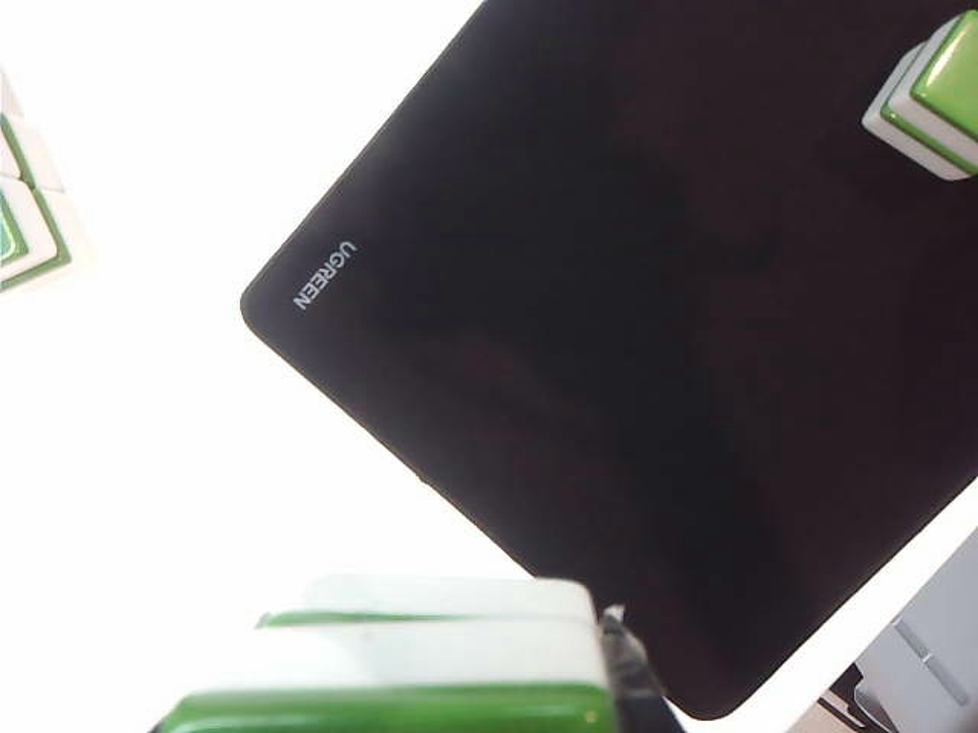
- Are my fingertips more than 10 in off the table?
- no
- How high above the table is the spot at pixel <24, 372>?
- around 0.0 in
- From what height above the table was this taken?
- around 11.8 in
